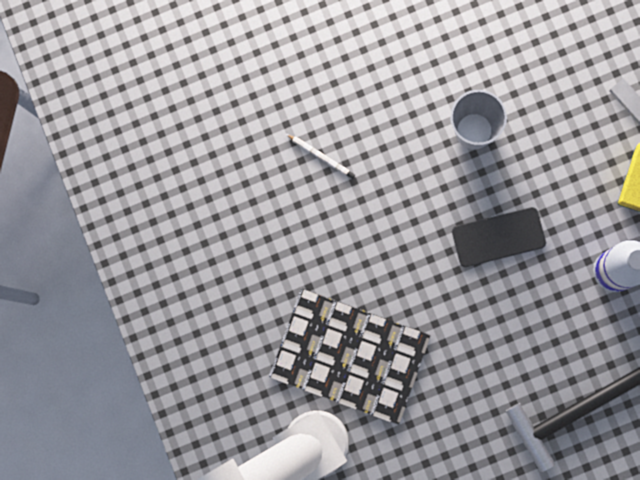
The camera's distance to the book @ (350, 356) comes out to 6.2 feet.
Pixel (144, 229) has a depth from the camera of 6.4 feet.
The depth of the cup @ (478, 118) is 6.4 feet.
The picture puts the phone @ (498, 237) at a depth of 6.3 feet.
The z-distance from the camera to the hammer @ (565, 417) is 6.1 feet.
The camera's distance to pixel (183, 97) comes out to 6.5 feet.
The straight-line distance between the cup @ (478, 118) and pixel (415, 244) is 0.8 feet.
